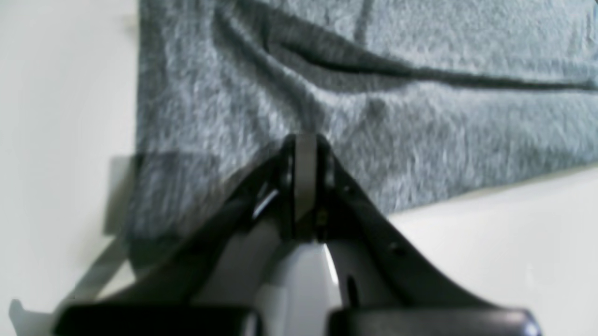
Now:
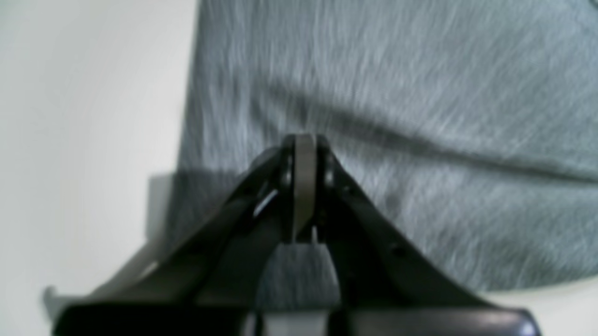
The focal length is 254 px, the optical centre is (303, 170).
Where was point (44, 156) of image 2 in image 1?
out of view
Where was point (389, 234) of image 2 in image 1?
on the gripper
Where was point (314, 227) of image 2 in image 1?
on the gripper
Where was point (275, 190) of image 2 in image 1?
on the gripper
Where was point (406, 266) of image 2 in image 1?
on the gripper
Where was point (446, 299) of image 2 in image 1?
on the gripper
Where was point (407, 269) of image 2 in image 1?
on the gripper
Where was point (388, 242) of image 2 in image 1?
on the gripper
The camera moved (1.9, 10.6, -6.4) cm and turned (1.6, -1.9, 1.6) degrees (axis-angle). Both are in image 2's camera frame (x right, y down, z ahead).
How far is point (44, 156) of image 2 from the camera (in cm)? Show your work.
Same point in image 1: out of view, so can't triangulate
Depth ≈ 12.8 cm
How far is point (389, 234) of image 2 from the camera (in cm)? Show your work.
Same point in image 1: it moves with the camera, so can't triangulate
Depth ≈ 6.9 cm
